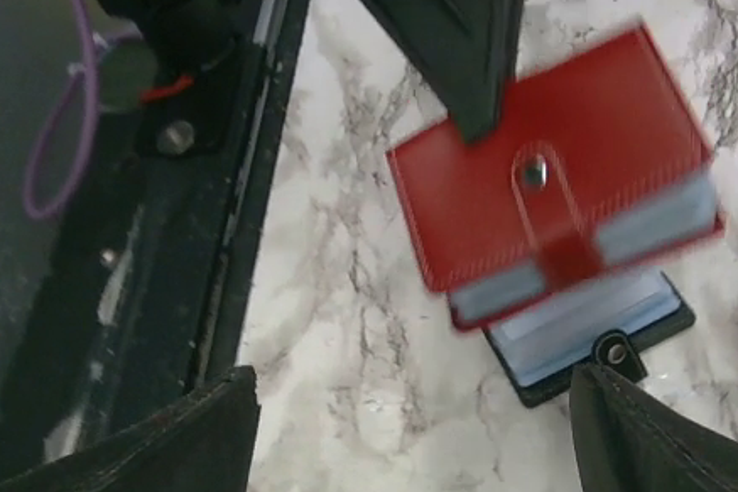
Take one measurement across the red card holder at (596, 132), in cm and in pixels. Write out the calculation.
Real size ≈ 10.2 cm
Edge pixels: (413, 246), (690, 117)
Apparent size = √((690 − 413)² + (246 − 117)²) = 306 px
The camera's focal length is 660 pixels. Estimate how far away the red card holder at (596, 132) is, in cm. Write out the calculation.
Distance = focal length × real size / apparent size = 660 × 10.2 / 306 = 22.0 cm
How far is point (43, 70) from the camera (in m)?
0.557
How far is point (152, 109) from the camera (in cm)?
50.1
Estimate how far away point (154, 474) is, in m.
0.098
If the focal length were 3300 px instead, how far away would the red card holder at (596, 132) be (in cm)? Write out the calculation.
Distance = focal length × real size / apparent size = 3300 × 10.2 / 306 = 110.0 cm
